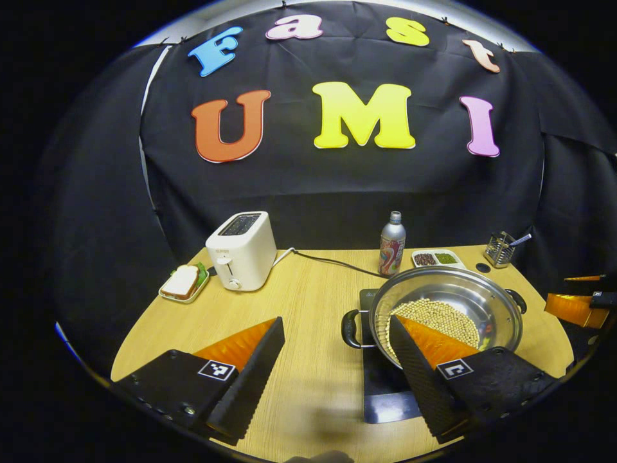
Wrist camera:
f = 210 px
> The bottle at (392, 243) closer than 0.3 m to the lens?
no
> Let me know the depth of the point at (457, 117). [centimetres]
approximately 43.2 cm
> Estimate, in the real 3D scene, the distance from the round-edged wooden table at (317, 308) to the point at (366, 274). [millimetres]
approximately 168 mm
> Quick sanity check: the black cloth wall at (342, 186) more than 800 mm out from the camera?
no
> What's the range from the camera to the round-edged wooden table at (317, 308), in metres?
approximately 0.383 m
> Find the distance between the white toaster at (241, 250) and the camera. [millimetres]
approximately 406 mm
